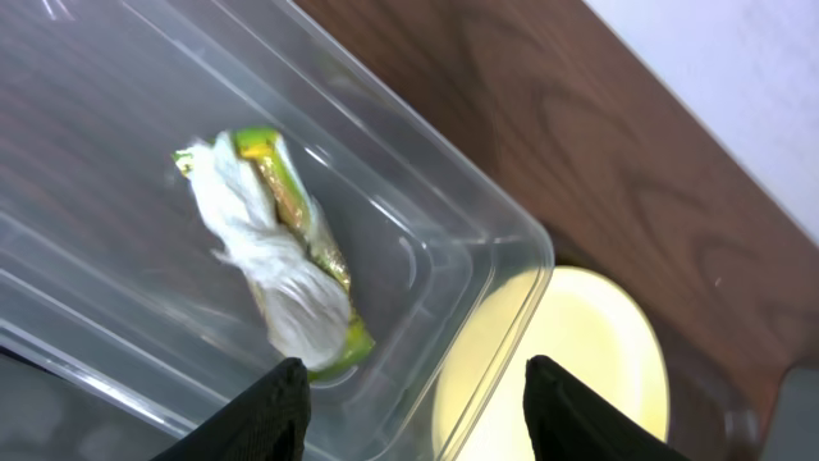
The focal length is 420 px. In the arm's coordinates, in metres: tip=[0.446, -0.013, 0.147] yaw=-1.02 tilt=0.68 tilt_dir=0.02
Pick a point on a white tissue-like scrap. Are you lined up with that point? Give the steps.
White tissue-like scrap: pixel (305, 302)
Where the gripper would land if lowered vertically: (317, 324)
Offset right in the picture ≈ -0.006 m
Offset up in the picture ≈ 0.011 m
Picture right, in the arm's axes = (cos(yaw), sin(yaw)) = (cos(-1.02), sin(-1.02)) = (0.523, -0.852)
Picture up, in the arm's axes = (-sin(yaw), cos(yaw)) = (0.852, 0.523)
Move = offset right · picture right + offset up · picture up = -0.006 · (0.523, -0.852) + 0.011 · (0.852, 0.523) = (0.006, 0.011) m
New position = tip + move = (0.446, -0.013) + (0.006, 0.011) = (0.452, -0.002) m
Distance to move = √(0.006² + 0.011²) = 0.013 m
Lined up (within 0.02 m)? 0.013 < 0.02, so yes
